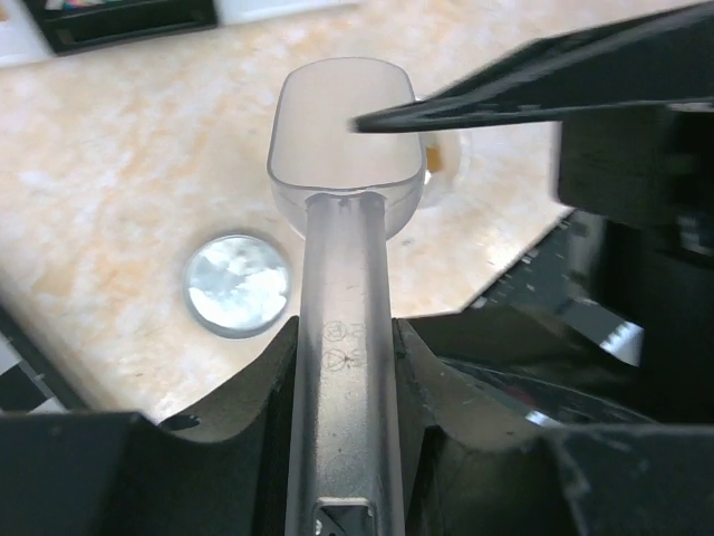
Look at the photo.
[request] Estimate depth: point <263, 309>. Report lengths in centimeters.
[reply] approximately 39.9 cm
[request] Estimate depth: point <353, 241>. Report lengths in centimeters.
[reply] approximately 13.7 cm
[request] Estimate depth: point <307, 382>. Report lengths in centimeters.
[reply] approximately 11.5 cm
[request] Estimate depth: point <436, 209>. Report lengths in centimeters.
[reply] approximately 42.0 cm
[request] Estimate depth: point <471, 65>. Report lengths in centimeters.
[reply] approximately 41.3 cm
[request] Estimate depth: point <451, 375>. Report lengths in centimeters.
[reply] approximately 10.2 cm
